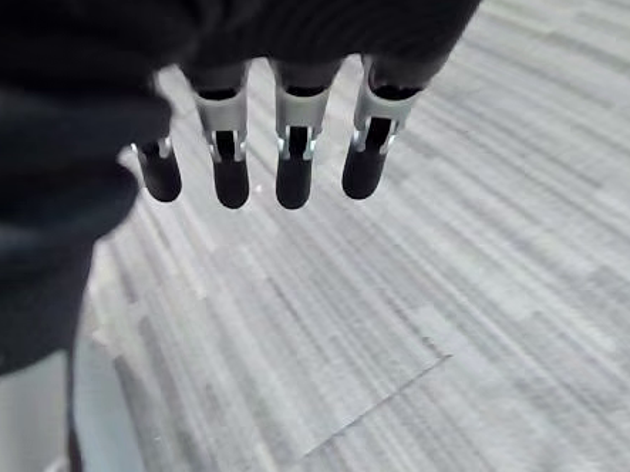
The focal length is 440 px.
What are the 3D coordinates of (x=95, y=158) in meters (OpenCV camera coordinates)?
(-0.032, -0.011, 0.065)

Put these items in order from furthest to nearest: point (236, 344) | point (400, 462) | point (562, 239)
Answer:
point (236, 344), point (562, 239), point (400, 462)

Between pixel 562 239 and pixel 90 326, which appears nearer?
pixel 562 239

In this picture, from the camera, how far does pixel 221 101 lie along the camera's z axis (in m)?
0.14

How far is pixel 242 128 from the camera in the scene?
0.16 metres

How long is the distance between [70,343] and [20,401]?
0.01m

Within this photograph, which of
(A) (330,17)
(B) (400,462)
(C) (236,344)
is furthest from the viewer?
(C) (236,344)

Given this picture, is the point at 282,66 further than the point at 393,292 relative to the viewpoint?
No

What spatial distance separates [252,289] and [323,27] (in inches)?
26.91

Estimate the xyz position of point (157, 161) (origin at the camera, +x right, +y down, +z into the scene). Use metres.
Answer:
(-0.057, -0.026, 0.161)

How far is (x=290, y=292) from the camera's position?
70.6 cm

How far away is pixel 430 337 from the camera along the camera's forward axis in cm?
57.6

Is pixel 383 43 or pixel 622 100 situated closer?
pixel 383 43

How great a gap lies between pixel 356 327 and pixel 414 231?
17.6 centimetres

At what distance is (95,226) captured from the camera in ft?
0.23

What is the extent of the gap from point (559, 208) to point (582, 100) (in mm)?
215

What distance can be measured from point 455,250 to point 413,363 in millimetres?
176

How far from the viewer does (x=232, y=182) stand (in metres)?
0.18

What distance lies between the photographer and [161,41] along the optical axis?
62 millimetres

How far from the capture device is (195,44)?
0.07 metres

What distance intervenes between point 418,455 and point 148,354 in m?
0.48

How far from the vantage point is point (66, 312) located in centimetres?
7.6

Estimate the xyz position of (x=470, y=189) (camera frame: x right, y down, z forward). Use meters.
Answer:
(0.231, -0.066, 0.699)
